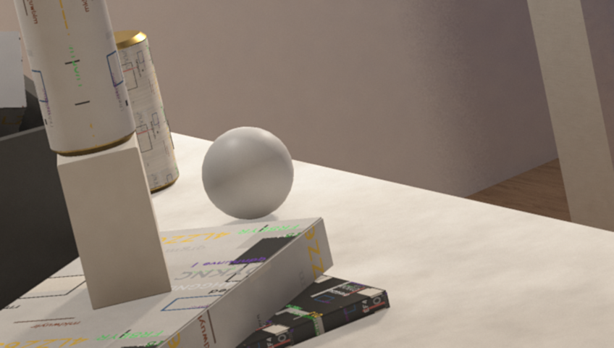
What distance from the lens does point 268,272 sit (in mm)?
1574

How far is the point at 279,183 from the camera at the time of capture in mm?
1832

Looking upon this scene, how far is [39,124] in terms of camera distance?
186.4 centimetres

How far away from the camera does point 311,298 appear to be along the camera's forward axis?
5.227ft

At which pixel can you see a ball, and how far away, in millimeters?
(247, 172), 1821 millimeters

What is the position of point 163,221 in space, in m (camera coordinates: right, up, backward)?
(-0.106, -0.035, -1.911)

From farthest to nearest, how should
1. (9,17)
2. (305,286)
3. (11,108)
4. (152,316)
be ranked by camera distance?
1. (9,17)
2. (11,108)
3. (305,286)
4. (152,316)

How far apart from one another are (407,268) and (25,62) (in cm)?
321.4

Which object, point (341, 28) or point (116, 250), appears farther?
point (341, 28)

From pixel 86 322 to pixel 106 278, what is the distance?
0.033 meters

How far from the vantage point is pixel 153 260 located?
1.548 meters

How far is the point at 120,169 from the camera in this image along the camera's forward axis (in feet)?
5.031

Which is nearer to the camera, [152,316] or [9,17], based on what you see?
[152,316]

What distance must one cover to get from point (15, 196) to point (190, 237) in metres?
0.137

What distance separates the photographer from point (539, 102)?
5.559m

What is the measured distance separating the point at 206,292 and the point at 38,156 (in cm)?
24.3

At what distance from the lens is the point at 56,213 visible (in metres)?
1.740

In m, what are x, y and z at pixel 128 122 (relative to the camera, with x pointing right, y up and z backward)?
(-0.107, 0.031, -1.547)
